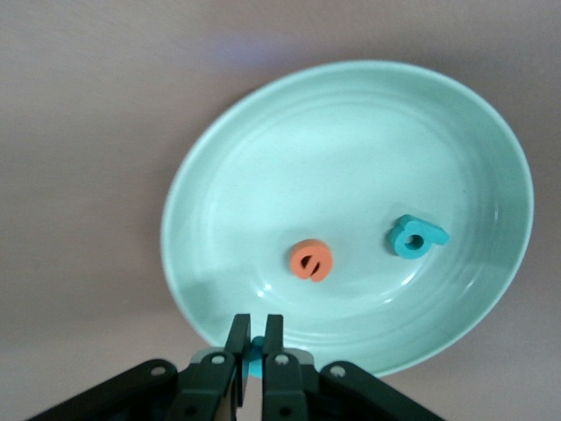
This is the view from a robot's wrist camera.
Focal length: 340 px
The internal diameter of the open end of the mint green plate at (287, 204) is 18.4 centimeters.
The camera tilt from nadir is 26 degrees.
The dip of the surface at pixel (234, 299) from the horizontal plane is 17 degrees.
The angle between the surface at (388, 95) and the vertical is 61 degrees.
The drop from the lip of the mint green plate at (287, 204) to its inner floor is 2.3 centimeters.
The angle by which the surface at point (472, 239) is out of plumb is 66 degrees.
